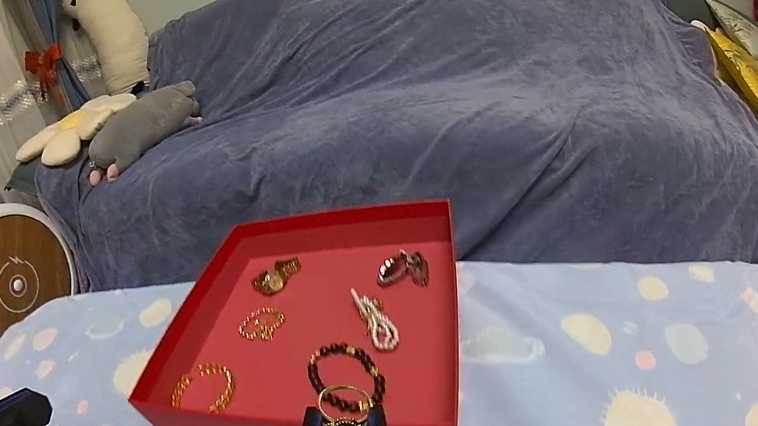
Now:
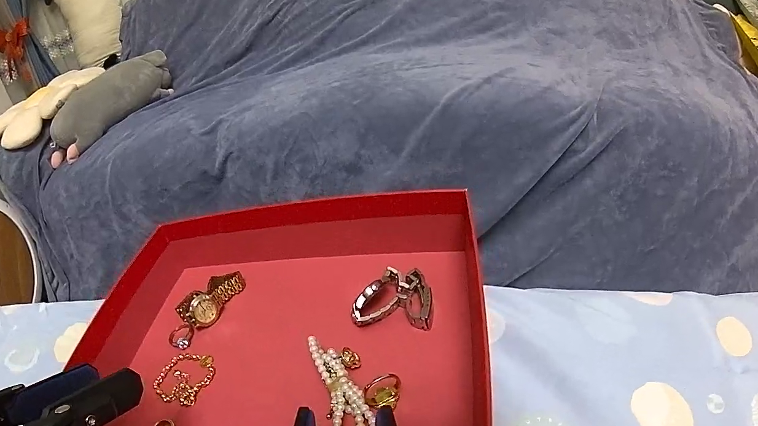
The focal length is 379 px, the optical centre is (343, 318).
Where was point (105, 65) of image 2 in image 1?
[133, 91]
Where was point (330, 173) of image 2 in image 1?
[349, 194]
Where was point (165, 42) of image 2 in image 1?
[192, 73]
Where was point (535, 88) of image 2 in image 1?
[518, 118]
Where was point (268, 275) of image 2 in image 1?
[317, 260]
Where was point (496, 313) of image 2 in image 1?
[469, 275]
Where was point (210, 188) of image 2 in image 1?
[245, 206]
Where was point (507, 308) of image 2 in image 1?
[476, 272]
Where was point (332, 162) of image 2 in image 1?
[351, 185]
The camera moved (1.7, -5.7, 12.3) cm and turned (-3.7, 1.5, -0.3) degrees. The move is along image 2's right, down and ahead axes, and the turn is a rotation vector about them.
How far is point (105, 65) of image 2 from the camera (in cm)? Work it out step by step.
Match in image 1: (133, 91)
Lens distortion: too large to triangulate
Depth ≈ 111.1 cm
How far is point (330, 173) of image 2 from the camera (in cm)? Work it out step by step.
Match in image 1: (349, 194)
Lens distortion: too large to triangulate
Depth ≈ 63.5 cm
